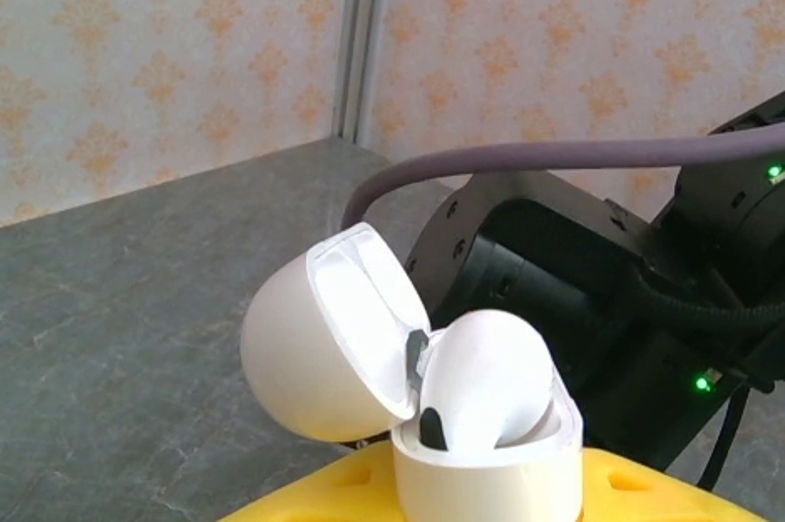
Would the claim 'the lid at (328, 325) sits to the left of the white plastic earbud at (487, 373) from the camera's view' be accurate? yes
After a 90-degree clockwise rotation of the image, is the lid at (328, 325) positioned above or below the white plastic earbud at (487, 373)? above
